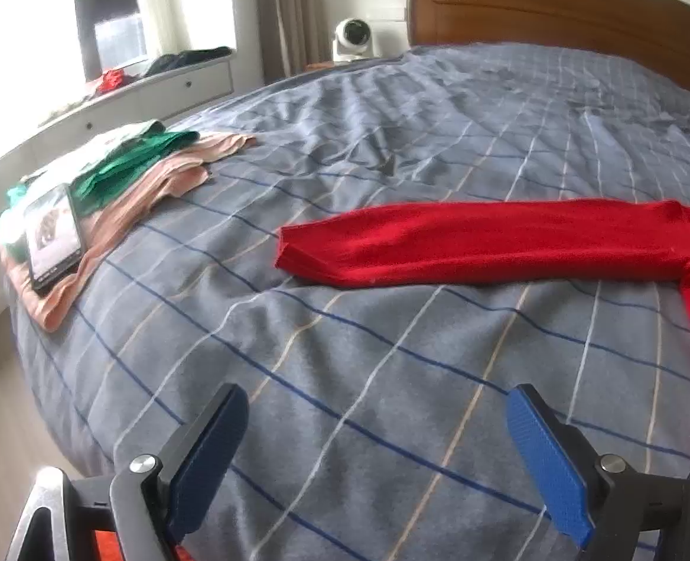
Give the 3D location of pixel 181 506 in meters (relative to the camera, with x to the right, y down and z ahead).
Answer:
(-0.037, 0.048, 0.063)

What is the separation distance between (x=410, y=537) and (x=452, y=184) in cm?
29.3

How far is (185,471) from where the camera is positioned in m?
0.069

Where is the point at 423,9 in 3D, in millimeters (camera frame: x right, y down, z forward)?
(363, -1367, 1436)

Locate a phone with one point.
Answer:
(52,235)

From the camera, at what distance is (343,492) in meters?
0.130

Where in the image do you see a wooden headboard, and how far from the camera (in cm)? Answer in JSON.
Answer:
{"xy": [574, 10], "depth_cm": 101.5}

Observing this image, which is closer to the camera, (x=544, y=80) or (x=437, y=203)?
(x=437, y=203)

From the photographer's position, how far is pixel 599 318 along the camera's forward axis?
0.580 feet

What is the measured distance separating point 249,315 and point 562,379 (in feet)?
0.561

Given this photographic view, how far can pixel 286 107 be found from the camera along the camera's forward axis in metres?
0.557

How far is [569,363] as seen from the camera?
0.158 meters

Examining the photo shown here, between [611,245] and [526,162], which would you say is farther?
[526,162]

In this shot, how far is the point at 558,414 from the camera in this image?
13.9cm

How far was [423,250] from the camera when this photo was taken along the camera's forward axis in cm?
23.5

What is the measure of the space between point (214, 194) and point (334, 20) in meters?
2.164

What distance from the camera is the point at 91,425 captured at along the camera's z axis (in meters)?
0.166

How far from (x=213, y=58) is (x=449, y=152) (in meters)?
1.880

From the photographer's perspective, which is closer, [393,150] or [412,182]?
[412,182]
